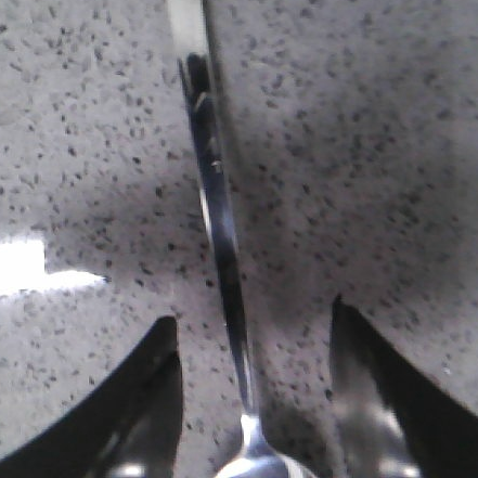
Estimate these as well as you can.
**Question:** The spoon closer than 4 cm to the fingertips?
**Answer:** no

